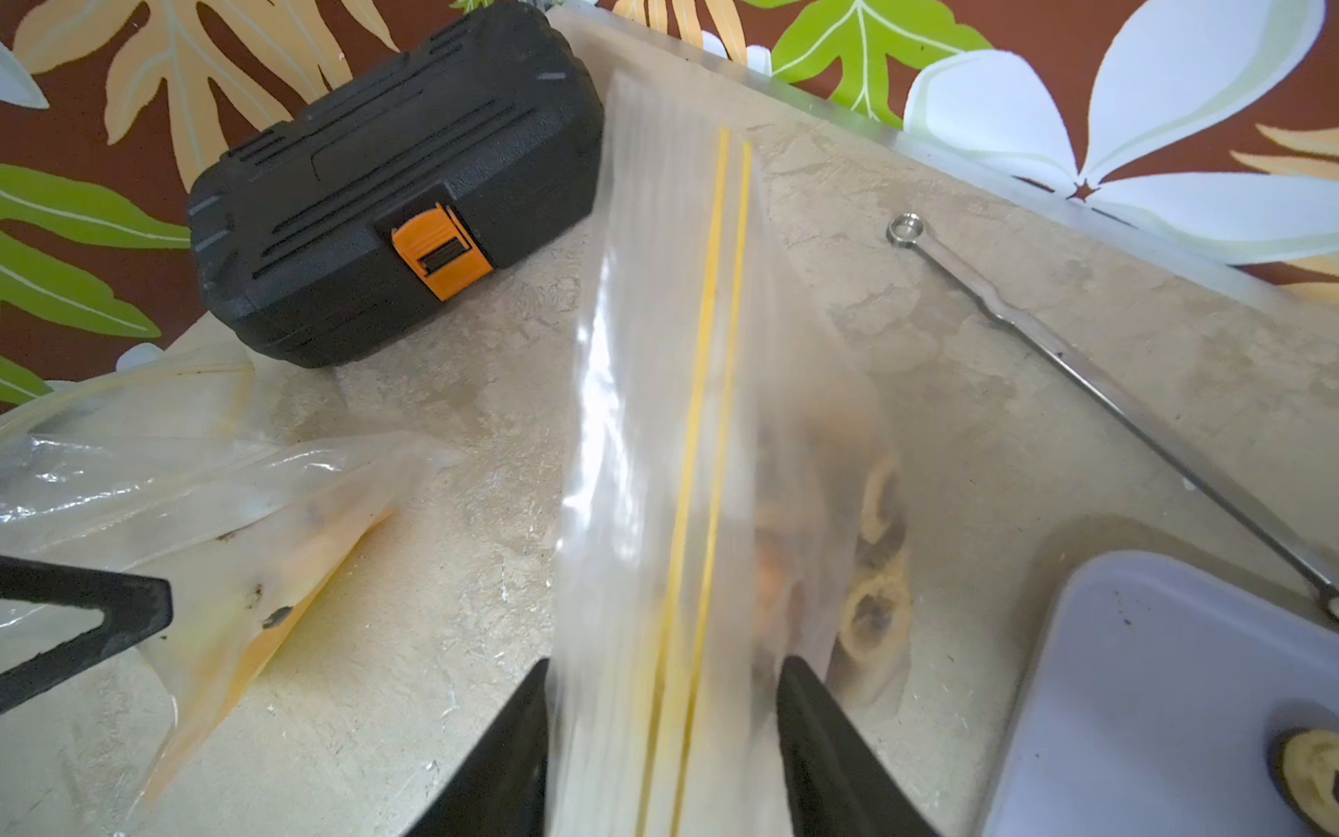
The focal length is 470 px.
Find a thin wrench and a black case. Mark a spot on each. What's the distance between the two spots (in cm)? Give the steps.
Thin wrench: at (909, 234), depth: about 27.0 cm
Black case: at (471, 123), depth: about 26.1 cm
Gap across the image: about 25.4 cm
Depth gap = 27.0 - 26.1 = 0.9 cm
Total distance = sqrt(gap across the image^2 + depth gap^2) = sqrt(25.4^2 + 0.9^2) = 25.4 cm
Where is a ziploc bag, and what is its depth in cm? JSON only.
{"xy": [239, 547], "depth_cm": 18.8}
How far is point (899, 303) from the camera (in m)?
0.256
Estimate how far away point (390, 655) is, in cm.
23.2
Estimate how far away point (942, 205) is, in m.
0.275
